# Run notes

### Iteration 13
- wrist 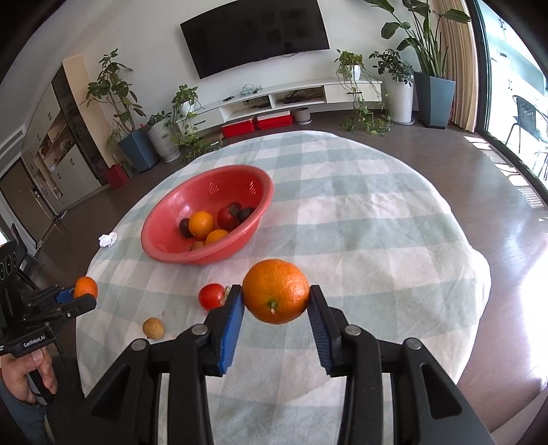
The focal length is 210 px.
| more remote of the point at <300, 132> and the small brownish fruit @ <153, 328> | The point at <300, 132>. |
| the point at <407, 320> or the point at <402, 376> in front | The point at <402, 376>. |

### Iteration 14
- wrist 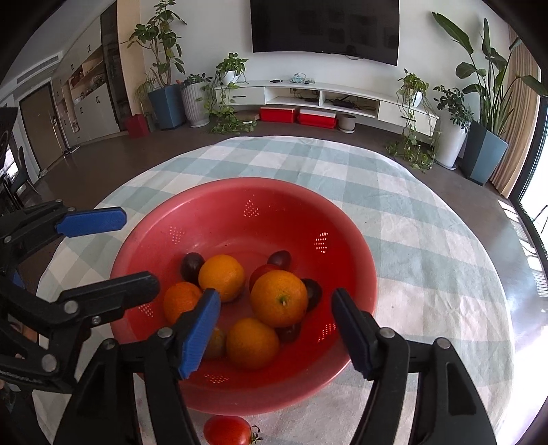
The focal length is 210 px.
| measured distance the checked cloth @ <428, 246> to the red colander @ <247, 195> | 22.2 cm. |
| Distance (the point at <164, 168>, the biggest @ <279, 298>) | 34.5 cm. |

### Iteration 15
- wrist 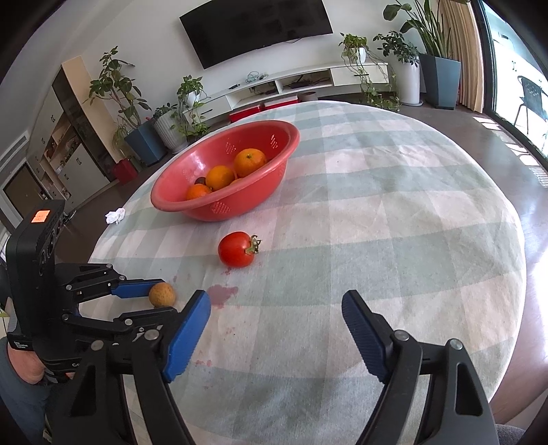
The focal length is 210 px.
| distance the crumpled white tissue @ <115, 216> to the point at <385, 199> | 46.4 cm. |
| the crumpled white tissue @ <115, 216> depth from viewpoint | 34.0 cm. |
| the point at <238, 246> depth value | 17.3 cm. |

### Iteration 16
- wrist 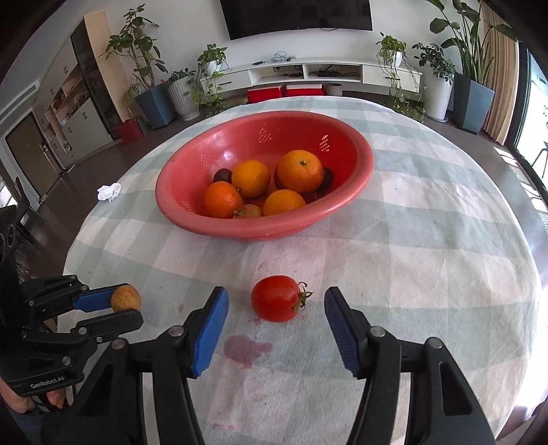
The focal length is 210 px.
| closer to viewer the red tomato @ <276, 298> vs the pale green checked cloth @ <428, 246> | The red tomato. |
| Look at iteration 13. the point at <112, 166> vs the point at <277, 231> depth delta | 172.6 cm. |
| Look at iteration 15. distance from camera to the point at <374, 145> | 25.1 cm. |
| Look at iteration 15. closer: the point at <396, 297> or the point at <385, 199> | The point at <396, 297>. |
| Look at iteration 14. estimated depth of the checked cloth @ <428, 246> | 20.7 cm. |
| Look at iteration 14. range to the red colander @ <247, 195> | 20.4 cm. |
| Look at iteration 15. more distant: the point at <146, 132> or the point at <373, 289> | The point at <146, 132>. |
